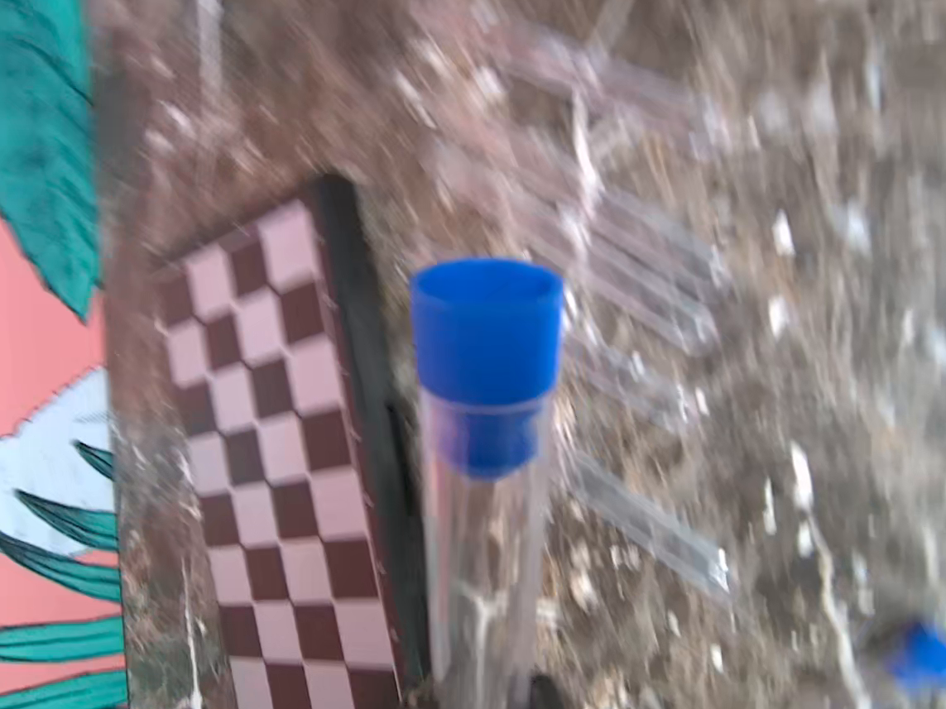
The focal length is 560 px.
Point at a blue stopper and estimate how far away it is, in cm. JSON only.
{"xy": [922, 663], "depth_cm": 19.9}
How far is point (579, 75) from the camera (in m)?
0.24
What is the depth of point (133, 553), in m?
0.43
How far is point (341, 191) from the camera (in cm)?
28.9
